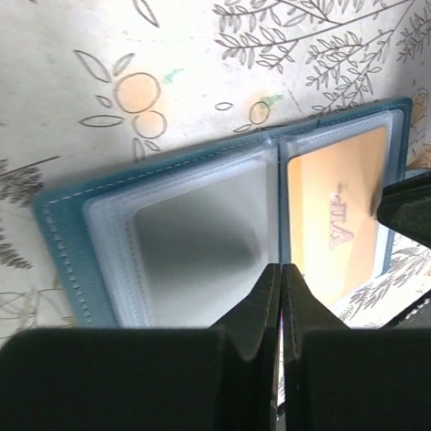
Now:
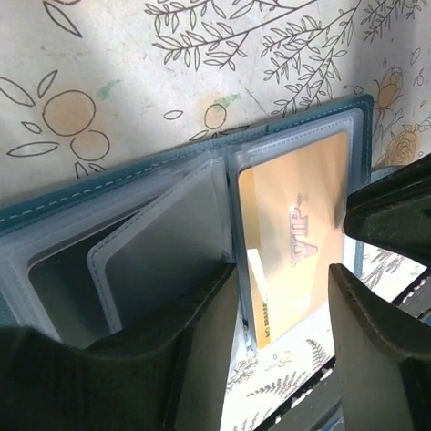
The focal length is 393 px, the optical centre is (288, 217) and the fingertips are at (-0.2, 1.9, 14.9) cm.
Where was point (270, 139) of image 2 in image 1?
[317, 132]
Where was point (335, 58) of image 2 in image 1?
[370, 74]
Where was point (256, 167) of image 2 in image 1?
[304, 155]
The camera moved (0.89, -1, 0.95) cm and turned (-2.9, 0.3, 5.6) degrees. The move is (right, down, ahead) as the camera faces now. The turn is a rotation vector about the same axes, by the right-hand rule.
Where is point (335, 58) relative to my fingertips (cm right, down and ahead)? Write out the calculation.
Match in image 1: (370, 74)
Lens distortion: small
Corrected for the turn = (370, 74) rotated by (2.9, -0.3, -5.6) degrees = (354, 44)
Shift in x = 354 - 335 = 19 px
Pixels from centre = 354 - 288 = 66 px
Depth = (focal length * move right - pixels from centre * move ahead) / shift = (393 * 0.89 - 66 * 0.95) / 19 = (349.77 - 62.7) / 19 = 287.07 / 19 = 15.1 cm
Right of the camera = (x - centre x) * depth / focal length = (335 - 288) * 15.1 / 393 = 1.8 cm
Down from the camera = (y - centre y) * depth / focal length = (58 - 217) * 15.1 / 393 = -6.1 cm
Offset = (right, down, depth) - fingertips = (1.8, -6.1, 15.1) - (-0.2, 1.9, 14.9) = (2.0, -8.0, 0.2) cm
Would closing now pinch that exact spot? no
